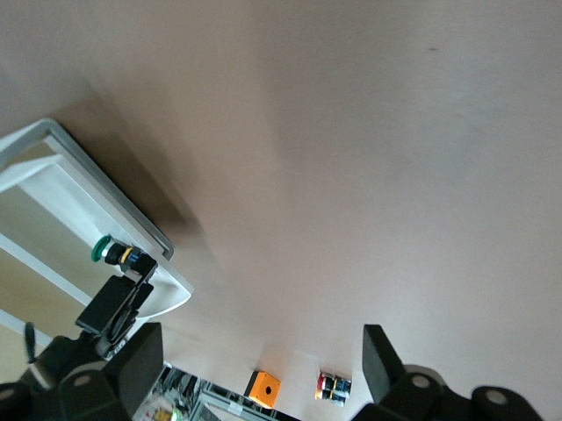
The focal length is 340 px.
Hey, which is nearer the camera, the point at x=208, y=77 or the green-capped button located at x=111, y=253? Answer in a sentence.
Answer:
From the camera's viewpoint, the closer of the point at x=208, y=77 and the green-capped button located at x=111, y=253 is the point at x=208, y=77.
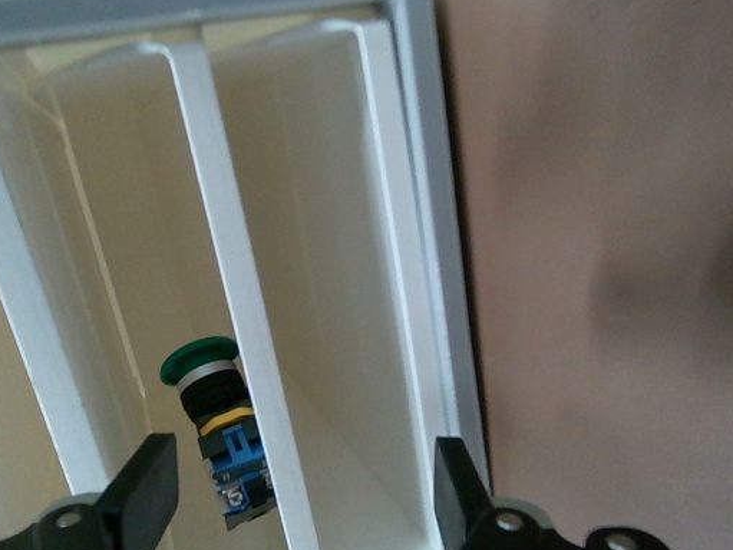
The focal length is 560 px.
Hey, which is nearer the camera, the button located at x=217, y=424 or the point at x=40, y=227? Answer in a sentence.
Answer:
From the camera's viewpoint, the closer of the button located at x=217, y=424 and the point at x=40, y=227 is the point at x=40, y=227.
